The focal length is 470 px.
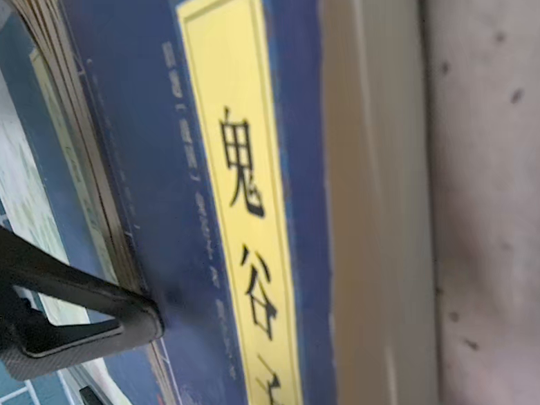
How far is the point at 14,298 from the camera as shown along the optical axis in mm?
154

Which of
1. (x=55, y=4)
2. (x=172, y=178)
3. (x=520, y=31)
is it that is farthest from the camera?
(x=55, y=4)

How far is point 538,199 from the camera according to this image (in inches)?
2.21

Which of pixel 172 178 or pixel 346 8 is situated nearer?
pixel 346 8

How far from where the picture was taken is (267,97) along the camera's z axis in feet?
0.249

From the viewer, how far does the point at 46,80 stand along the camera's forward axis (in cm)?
17.1

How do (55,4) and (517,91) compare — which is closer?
(517,91)

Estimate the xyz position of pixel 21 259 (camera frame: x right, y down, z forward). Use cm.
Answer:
(-7.0, 1.7, 13.8)

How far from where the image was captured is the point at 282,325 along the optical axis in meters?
0.090

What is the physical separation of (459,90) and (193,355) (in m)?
0.113

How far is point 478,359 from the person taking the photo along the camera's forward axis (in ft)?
0.224

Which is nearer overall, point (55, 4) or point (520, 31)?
point (520, 31)

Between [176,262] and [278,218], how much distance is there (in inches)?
2.48

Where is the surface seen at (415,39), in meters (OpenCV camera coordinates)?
(0.019, -0.019, 0.064)

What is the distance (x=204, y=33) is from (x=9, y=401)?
0.701m

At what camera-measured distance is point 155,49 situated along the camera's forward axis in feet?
0.351

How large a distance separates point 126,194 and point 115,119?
0.023 metres

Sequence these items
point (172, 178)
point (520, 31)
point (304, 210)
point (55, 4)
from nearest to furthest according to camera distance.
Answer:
point (520, 31) < point (304, 210) < point (172, 178) < point (55, 4)

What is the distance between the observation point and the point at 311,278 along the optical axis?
0.256 ft

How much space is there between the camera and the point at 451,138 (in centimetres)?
6.4

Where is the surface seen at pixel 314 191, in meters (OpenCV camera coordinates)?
(0.007, -0.001, 0.073)

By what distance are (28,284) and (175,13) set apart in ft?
0.280

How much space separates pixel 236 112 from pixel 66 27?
93mm
